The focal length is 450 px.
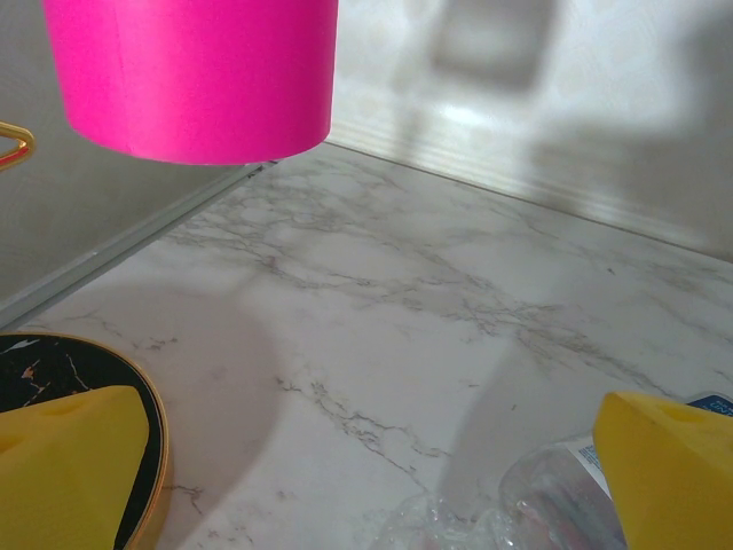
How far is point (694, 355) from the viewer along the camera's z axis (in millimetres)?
310

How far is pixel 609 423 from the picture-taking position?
0.09 meters

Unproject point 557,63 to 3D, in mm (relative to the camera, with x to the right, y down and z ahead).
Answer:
(175, -191, 405)

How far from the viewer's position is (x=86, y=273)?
290mm

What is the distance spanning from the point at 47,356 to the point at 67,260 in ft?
0.45

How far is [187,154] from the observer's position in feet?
0.39

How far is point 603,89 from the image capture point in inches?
15.86

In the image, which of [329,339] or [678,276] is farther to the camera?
[678,276]

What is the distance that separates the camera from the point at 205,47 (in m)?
0.11

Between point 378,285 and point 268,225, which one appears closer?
point 378,285

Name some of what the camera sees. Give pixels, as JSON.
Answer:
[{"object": "clear bottle", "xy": [549, 493]}]

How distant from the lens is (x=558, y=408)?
254 millimetres

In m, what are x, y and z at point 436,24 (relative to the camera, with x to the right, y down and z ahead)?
(0.069, -0.238, 0.426)

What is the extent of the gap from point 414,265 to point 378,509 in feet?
0.63

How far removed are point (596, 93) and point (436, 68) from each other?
151mm

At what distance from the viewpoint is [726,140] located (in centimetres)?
39.0

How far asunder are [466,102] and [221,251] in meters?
0.29

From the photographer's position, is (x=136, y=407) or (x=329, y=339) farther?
(x=329, y=339)
